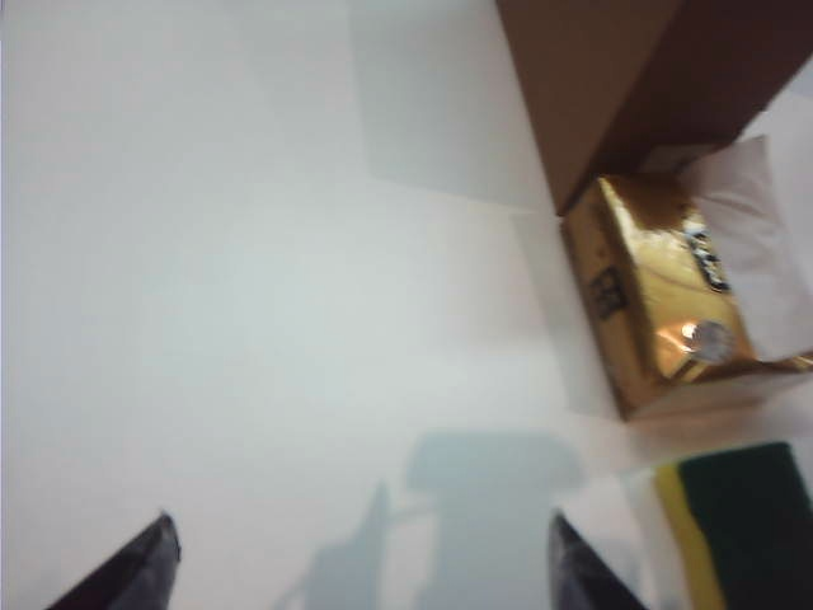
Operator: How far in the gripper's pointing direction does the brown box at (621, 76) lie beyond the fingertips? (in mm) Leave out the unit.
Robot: 253
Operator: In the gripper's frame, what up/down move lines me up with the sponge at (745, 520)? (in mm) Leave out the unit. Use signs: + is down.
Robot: 154
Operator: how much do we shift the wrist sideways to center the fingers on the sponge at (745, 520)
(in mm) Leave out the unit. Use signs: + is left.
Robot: -172
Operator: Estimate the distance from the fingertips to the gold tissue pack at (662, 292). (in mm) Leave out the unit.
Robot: 256
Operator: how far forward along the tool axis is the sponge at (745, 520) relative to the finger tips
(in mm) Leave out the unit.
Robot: 138
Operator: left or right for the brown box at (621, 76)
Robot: right
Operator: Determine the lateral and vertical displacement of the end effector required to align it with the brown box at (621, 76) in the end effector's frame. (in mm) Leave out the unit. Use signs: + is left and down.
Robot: [-111, -38]
